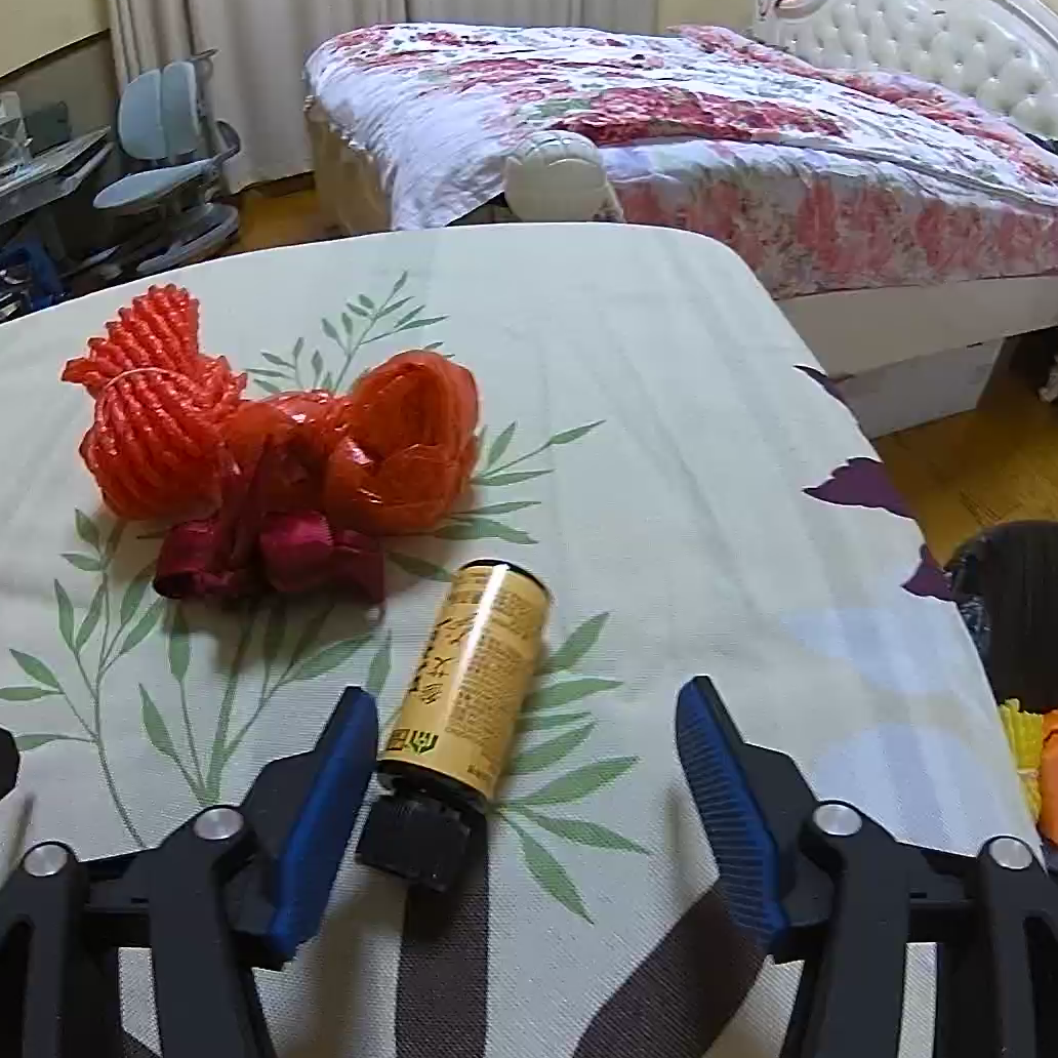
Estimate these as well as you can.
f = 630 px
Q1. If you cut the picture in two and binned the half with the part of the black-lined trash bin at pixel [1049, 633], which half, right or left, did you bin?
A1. right

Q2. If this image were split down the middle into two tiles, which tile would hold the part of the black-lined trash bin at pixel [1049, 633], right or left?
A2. right

